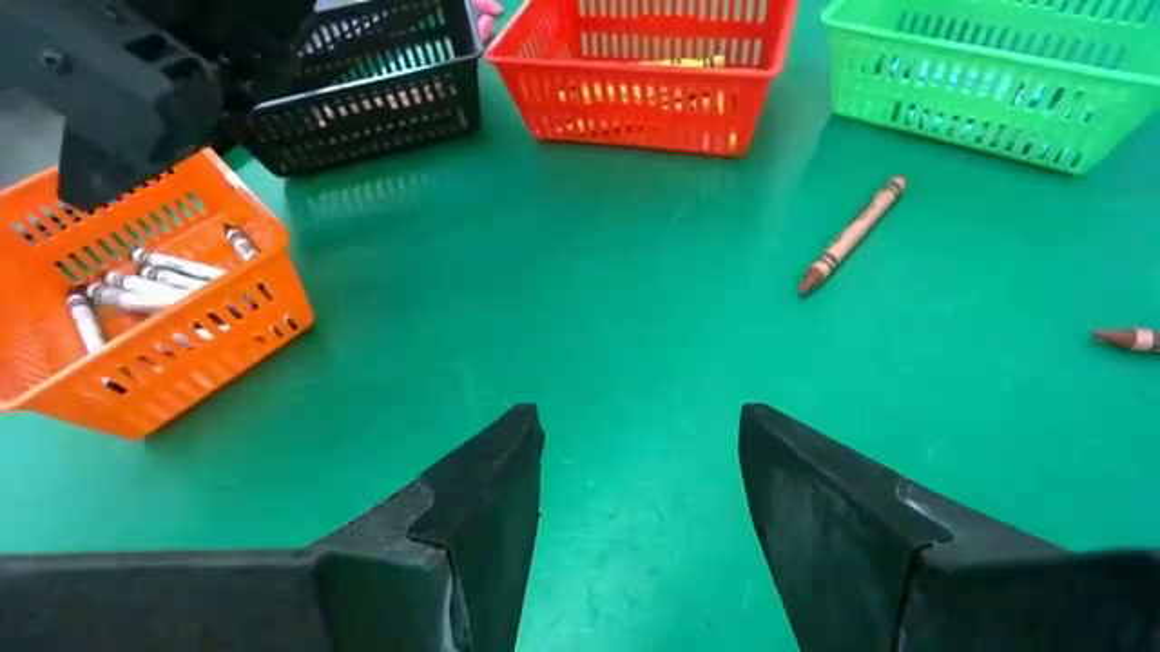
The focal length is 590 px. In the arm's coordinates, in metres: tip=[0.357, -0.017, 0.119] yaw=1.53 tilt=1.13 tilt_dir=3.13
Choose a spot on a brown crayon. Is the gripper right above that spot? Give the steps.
Brown crayon: pixel (852, 236)
Spot straight below the gripper: (634, 625)
Gap right in the picture ≈ 0.107 m
Gap up in the picture ≈ 0.154 m
Picture right, in the arm's axes = (cos(yaw), sin(yaw)) = (cos(1.53), sin(1.53)) = (0.041, 0.999)
Picture up, in the arm's axes = (-sin(yaw), cos(yaw)) = (-0.999, 0.041)
Move = gap right · picture right + gap up · picture up = 0.107 · (0.041, 0.999) + 0.154 · (-0.999, 0.041) = (-0.149, 0.113) m
Target = tip + move = (0.357, -0.017) + (-0.149, 0.113) = (0.208, 0.096) m
Distance to move = √((-0.149)² + 0.113²) = 0.187 m
Lined up (within 0.02 m)? 0.187 ≥ 0.02, so no
